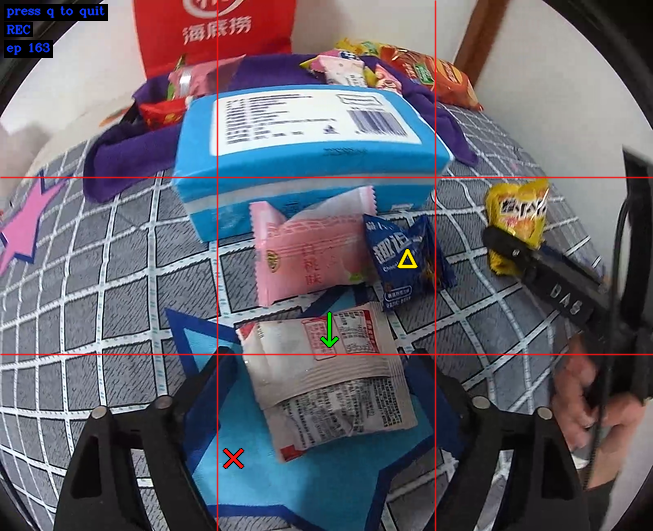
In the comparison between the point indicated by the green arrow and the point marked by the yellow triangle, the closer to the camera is the point indicated by the green arrow.
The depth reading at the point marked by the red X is 9 cm.
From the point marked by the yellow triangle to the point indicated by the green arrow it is 6 cm.
